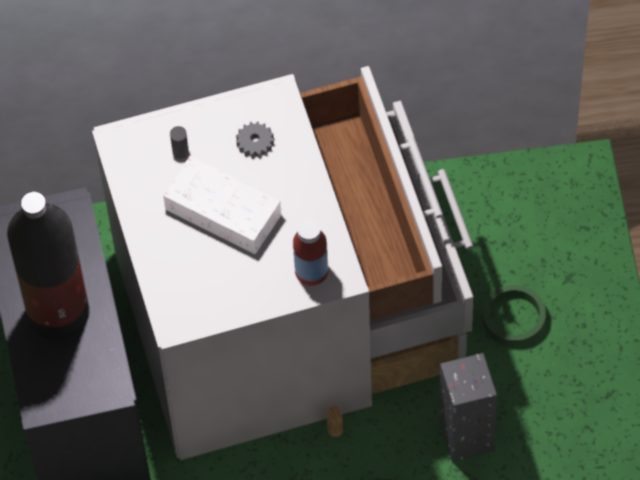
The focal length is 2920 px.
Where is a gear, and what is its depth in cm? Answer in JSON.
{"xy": [251, 134], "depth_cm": 412.5}
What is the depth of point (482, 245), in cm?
445.8
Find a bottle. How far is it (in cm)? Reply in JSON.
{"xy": [310, 253], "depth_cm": 394.5}
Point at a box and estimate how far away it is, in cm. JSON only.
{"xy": [222, 205], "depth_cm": 404.0}
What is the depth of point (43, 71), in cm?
463.1
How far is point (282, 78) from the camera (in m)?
4.184
